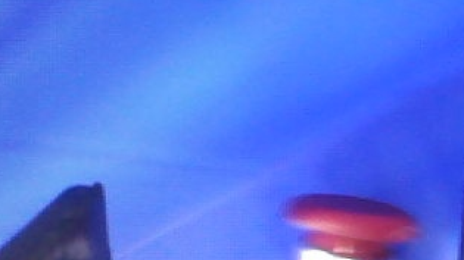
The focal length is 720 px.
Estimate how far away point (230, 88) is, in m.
0.198
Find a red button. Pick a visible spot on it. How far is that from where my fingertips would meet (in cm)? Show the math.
Where the fingertips would meet: at (288, 231), depth: about 11.7 cm
Red button: at (351, 226), depth: about 20.5 cm
Forward = object depth - fingertip depth = 20.5 - 11.7 = 8.8 cm
Right of the fingertips: about 2.0 cm
Down from the fingertips: about 2.3 cm
Straight-line distance = sqrt(forward^2 + right^2 + down^2) = sqrt(8.8^2 + 2.0^2 + 2.3^2) = 9.3 cm
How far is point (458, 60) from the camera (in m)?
0.209
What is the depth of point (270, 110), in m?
0.215
